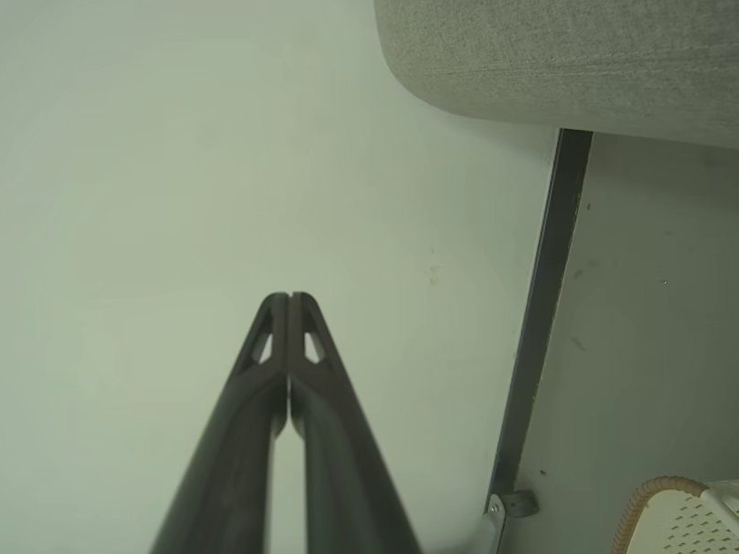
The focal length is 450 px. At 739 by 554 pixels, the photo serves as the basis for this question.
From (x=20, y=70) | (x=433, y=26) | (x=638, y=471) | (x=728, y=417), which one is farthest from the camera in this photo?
(x=638, y=471)

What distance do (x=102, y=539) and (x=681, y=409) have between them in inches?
35.79

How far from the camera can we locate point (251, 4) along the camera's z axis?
1.538 ft

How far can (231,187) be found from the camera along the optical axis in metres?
0.54

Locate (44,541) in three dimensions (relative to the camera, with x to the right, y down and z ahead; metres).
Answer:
(-0.563, 0.465, 0.678)

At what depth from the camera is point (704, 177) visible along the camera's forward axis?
1.677 ft

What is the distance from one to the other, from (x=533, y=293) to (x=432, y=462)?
1.180 feet

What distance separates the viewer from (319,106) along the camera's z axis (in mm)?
531

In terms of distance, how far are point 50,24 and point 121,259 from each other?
0.27 meters

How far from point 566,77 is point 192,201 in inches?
17.36

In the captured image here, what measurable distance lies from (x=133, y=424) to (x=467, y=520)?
2.265 feet

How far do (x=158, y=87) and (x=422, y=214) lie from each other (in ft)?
1.20

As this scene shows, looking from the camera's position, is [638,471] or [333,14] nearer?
[333,14]

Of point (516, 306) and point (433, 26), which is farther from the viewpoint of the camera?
point (516, 306)

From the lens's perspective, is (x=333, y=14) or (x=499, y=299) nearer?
(x=333, y=14)

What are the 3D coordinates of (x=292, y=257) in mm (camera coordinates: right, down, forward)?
(-103, -28, 600)

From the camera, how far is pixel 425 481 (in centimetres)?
84.7

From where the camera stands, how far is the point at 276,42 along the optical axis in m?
0.49

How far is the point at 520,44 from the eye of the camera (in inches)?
9.26

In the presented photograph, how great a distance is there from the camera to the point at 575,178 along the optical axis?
66.2cm

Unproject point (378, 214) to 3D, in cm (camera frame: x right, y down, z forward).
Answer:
(1.1, -8.5, 60.7)

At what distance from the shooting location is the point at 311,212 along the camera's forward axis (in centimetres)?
58.1

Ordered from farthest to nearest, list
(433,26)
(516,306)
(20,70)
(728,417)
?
(516,306)
(728,417)
(20,70)
(433,26)
